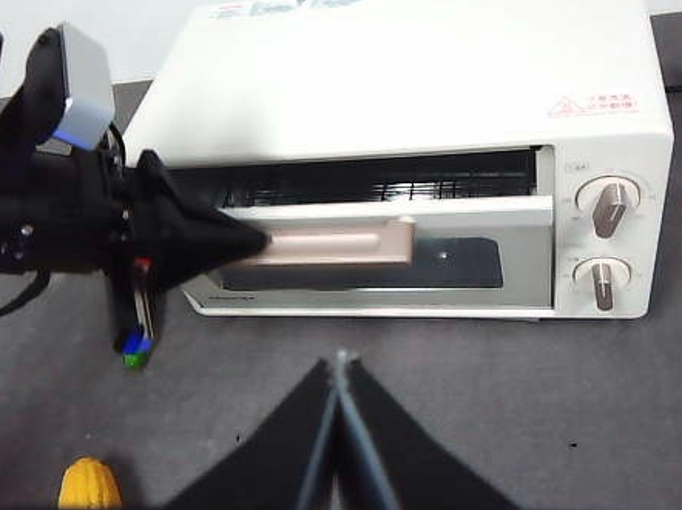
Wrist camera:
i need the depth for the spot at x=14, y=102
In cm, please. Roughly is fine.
36
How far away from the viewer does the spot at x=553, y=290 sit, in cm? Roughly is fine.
51
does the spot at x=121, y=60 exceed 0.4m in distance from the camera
Yes.
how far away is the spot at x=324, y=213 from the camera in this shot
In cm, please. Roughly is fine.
45
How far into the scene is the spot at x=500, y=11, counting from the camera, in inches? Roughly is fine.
19
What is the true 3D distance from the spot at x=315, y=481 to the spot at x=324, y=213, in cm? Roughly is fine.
36
